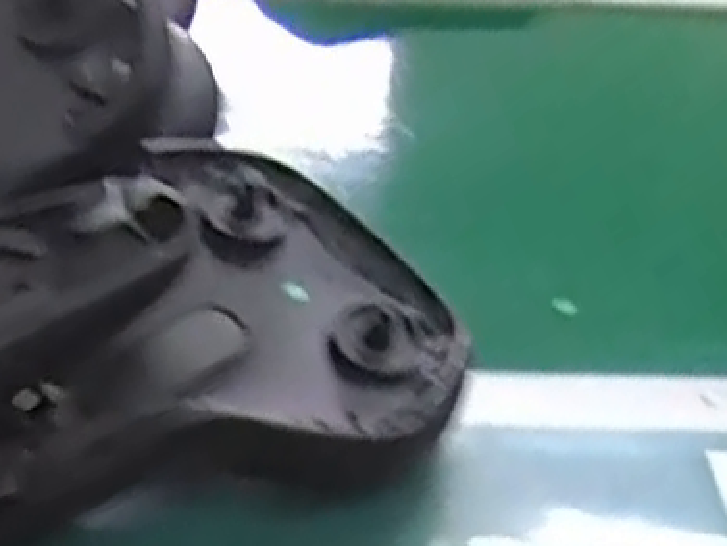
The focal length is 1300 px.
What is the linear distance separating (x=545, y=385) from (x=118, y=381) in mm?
219

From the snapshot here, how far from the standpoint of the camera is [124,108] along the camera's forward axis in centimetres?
55.2

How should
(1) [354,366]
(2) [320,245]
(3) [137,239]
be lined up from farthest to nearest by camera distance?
(2) [320,245] → (1) [354,366] → (3) [137,239]

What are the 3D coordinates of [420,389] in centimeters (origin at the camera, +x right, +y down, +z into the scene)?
(2.4, 4.9, 55.2)

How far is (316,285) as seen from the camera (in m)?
0.599

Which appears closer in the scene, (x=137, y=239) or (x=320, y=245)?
(x=137, y=239)

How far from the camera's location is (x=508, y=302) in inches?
53.45

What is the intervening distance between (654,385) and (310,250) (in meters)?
0.183

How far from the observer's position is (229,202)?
0.605 metres

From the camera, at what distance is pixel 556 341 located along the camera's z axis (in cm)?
135.0

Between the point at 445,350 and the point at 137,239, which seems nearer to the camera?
the point at 137,239

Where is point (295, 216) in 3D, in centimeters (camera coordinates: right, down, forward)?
(-3.3, -2.7, 62.8)

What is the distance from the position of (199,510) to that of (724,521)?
0.774 ft

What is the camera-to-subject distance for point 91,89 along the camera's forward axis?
55.3 centimetres

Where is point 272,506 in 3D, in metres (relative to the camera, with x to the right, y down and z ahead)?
(-0.038, 0.096, 0.535)

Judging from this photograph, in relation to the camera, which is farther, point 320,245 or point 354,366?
point 320,245

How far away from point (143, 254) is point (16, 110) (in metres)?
0.102

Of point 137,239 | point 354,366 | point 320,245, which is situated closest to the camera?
point 137,239

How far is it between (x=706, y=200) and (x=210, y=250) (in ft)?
2.929

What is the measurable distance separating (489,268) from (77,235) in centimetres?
87.4

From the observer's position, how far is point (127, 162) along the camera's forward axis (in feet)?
1.879

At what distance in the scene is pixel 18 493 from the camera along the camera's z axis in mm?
495

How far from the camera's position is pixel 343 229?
628 mm
